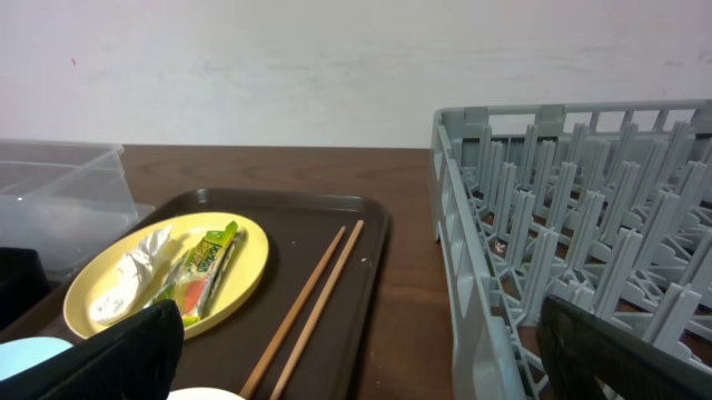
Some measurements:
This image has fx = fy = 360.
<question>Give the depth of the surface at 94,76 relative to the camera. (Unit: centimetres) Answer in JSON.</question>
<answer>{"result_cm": 66.1}</answer>
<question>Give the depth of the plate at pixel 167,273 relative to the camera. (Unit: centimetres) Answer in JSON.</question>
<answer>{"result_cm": 35.6}</answer>
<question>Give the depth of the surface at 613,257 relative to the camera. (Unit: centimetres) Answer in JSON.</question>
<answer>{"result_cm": 25.0}</answer>
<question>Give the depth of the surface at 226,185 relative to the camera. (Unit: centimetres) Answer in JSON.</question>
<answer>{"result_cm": 54.1}</answer>
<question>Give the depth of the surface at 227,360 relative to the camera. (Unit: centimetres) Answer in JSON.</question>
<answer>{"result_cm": 27.6}</answer>
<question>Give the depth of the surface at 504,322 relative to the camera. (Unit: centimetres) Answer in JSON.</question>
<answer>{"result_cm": 18.9}</answer>
